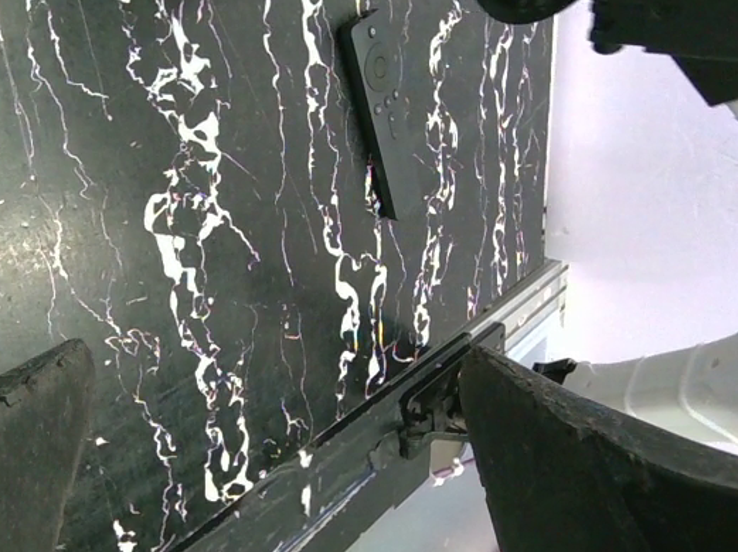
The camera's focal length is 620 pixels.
Is it a move to the right to line the TCP up with the black remote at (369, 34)?
Yes
how much further does the gripper need to advance to be level with the black remote
Use millimeters.
297 mm
